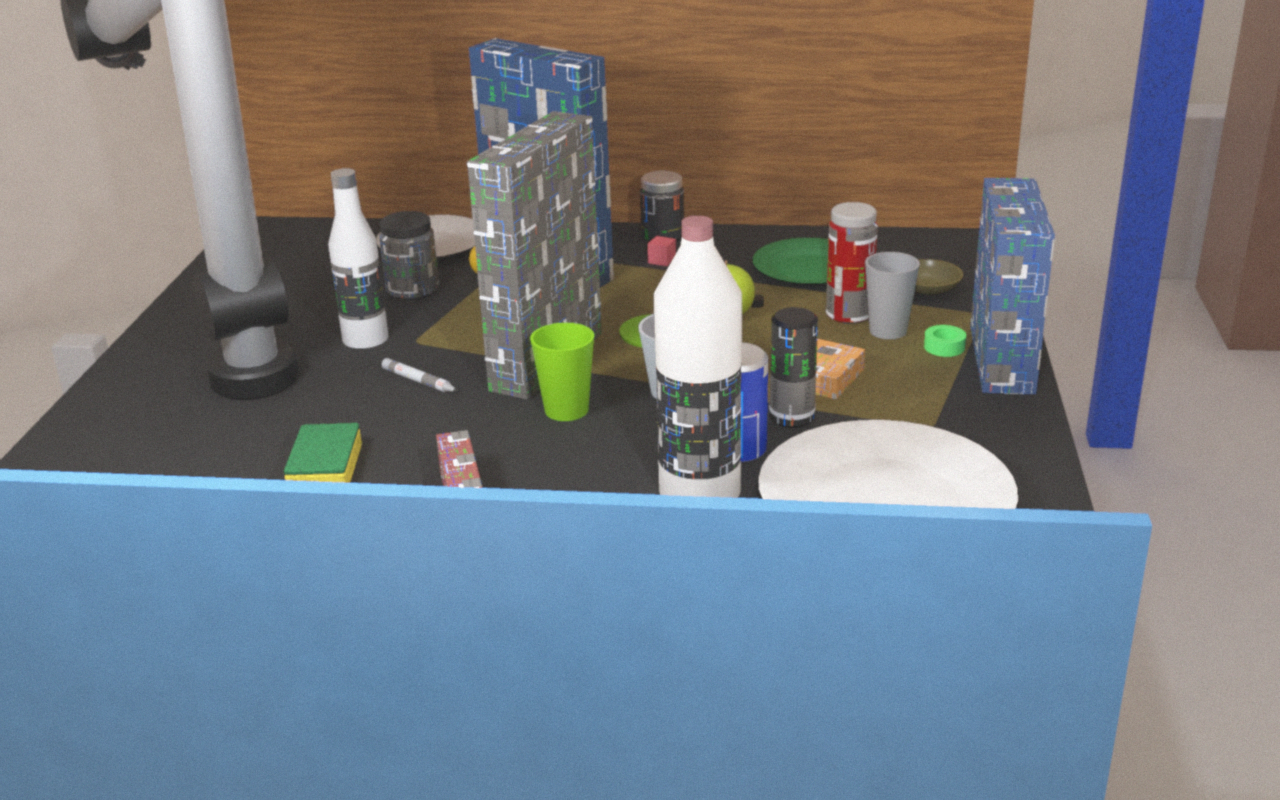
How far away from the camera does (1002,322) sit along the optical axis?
5.475 ft

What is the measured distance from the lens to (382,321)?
1873mm

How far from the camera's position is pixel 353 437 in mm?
1610

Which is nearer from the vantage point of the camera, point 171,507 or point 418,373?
point 171,507

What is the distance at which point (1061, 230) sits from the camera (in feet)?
14.267

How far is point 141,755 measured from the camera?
157.7 centimetres

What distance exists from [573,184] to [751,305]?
0.341m

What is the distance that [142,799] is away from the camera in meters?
1.612

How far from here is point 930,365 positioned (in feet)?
5.847

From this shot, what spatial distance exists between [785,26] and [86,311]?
101.57 inches

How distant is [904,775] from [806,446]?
0.366 metres

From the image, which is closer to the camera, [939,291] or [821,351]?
[821,351]

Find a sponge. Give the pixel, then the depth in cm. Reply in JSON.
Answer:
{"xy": [324, 453], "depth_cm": 158.1}

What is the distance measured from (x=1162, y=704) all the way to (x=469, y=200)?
1474 millimetres

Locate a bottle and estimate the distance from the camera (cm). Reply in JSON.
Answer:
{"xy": [355, 268], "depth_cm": 181.7}

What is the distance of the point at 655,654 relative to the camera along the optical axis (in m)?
1.424

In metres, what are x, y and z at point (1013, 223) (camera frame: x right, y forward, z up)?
(0.429, 1.639, 0.203)

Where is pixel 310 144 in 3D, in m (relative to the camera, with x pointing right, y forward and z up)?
(-0.537, 2.324, 0.416)
